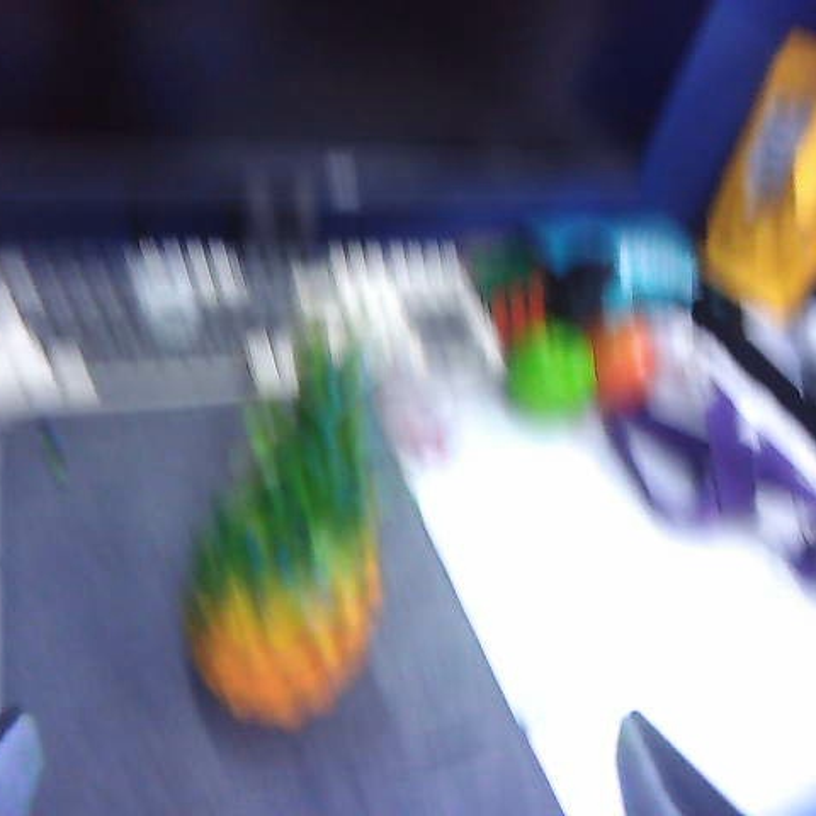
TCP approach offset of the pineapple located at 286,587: 9 inches.
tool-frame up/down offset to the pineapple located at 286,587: Down 7 inches.
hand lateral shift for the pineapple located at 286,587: Left 2 inches.
